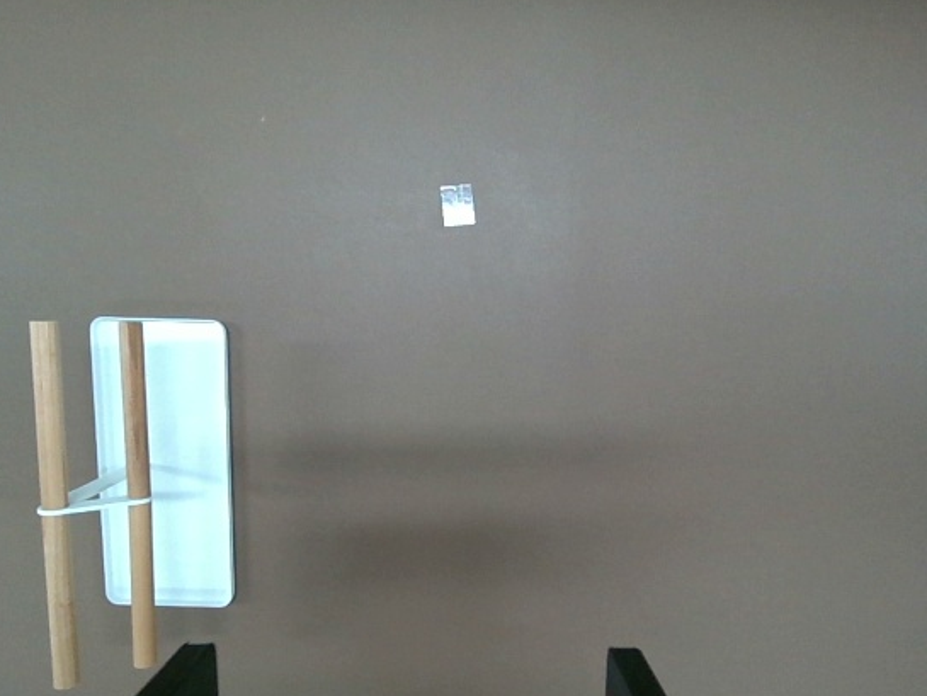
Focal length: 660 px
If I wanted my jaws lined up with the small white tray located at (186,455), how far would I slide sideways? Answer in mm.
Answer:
Just about 210mm to the left.
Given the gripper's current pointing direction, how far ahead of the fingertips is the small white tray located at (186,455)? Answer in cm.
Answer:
Close to 37.2cm.
